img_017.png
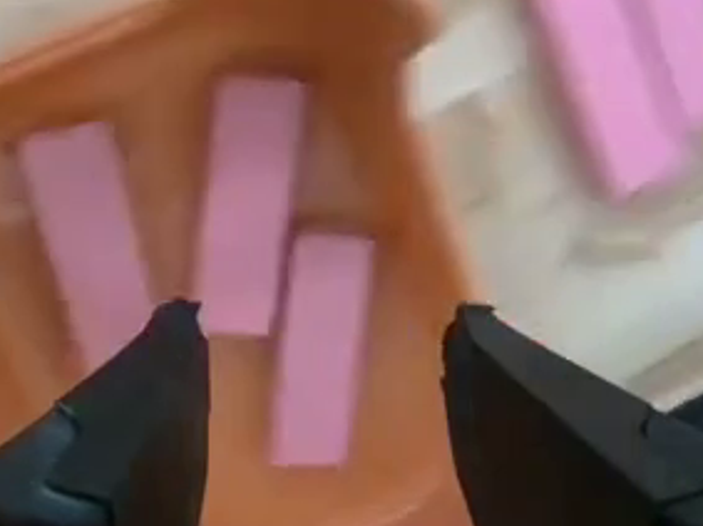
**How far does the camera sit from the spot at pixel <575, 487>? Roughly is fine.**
Approximately 74 mm.

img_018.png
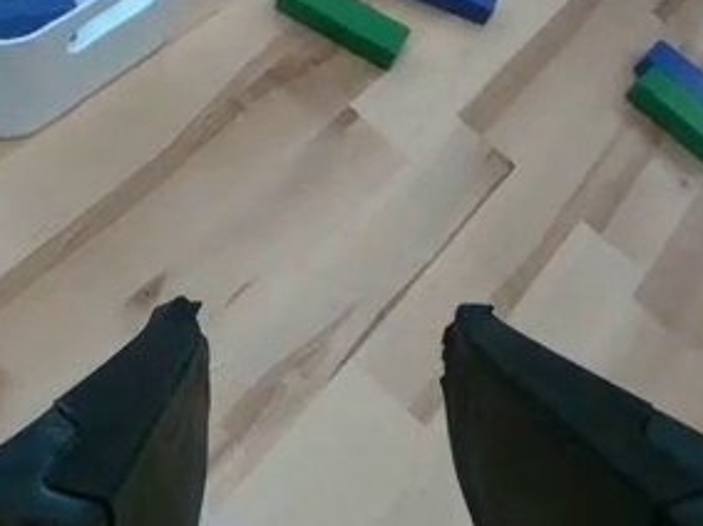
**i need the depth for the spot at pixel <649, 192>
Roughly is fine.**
I'd estimate 472 mm.

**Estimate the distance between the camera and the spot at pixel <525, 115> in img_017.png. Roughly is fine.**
Somewhere near 253 mm.

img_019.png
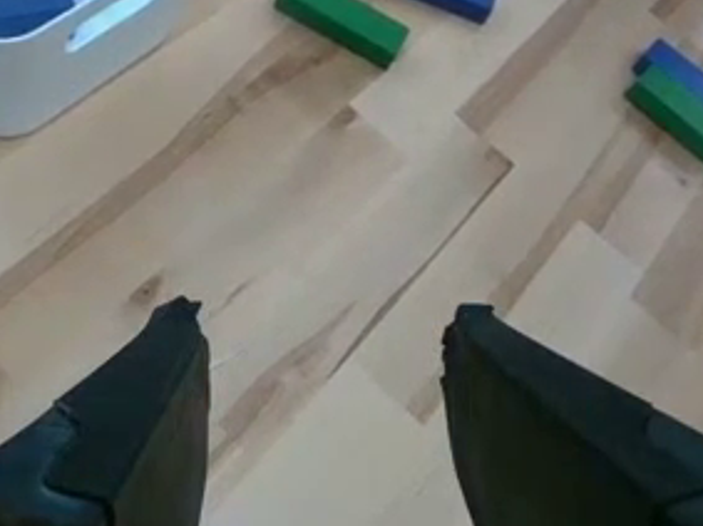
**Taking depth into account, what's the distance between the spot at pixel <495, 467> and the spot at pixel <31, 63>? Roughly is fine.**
281 mm

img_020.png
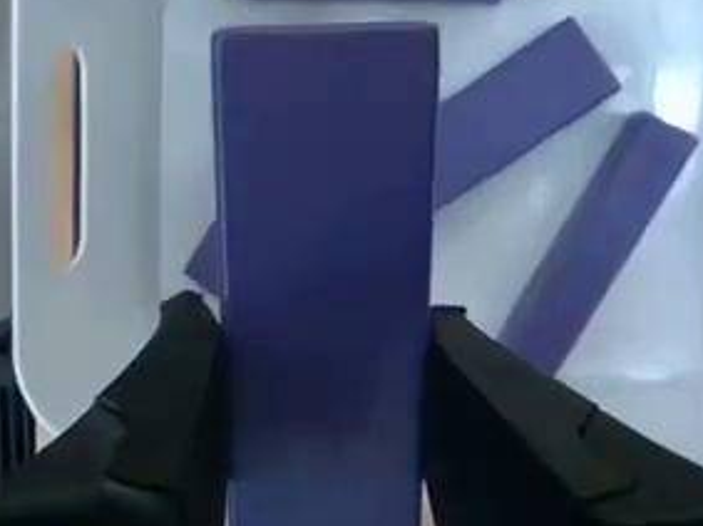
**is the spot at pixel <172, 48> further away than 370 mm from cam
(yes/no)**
No

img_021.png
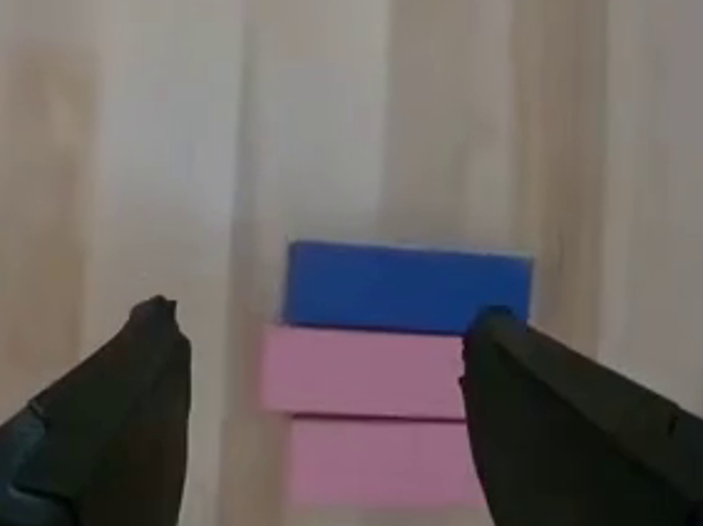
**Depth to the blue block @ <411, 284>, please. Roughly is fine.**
Roughly 249 mm.

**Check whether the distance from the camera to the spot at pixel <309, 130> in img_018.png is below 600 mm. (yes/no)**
Yes

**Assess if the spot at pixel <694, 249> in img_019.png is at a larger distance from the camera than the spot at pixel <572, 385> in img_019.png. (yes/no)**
Yes

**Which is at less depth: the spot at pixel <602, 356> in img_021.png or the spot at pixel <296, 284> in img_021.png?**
I'd say the spot at pixel <296, 284> in img_021.png.

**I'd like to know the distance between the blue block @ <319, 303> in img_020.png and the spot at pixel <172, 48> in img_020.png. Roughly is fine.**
Around 173 mm, point to point.

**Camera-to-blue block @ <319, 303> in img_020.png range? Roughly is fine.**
The blue block @ <319, 303> in img_020.png sits about 90 mm away.

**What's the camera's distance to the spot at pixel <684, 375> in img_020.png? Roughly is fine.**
It's 242 mm away.

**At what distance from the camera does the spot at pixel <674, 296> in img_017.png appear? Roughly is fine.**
The spot at pixel <674, 296> in img_017.png sits about 289 mm away.

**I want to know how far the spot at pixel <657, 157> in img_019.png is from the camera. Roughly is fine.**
About 486 mm from the camera.

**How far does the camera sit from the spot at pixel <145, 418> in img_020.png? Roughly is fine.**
It's about 71 mm away.

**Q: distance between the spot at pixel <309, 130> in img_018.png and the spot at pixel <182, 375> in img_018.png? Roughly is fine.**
Roughly 341 mm in a straight line.

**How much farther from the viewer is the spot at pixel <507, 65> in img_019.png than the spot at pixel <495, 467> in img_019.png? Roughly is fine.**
Close to 391 mm.

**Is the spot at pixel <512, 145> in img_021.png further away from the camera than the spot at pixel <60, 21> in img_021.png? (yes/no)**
Yes

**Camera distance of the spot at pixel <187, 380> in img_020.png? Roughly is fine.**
Approximately 80 mm.

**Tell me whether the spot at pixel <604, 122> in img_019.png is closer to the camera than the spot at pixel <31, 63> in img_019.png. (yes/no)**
No

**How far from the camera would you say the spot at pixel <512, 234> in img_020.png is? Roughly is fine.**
The spot at pixel <512, 234> in img_020.png sits about 240 mm away.

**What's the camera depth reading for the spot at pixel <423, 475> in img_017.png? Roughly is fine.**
283 mm or so.

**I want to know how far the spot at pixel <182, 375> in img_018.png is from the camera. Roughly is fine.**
Maybe 82 mm.

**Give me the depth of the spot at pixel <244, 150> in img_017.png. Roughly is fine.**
I'd estimate 216 mm.

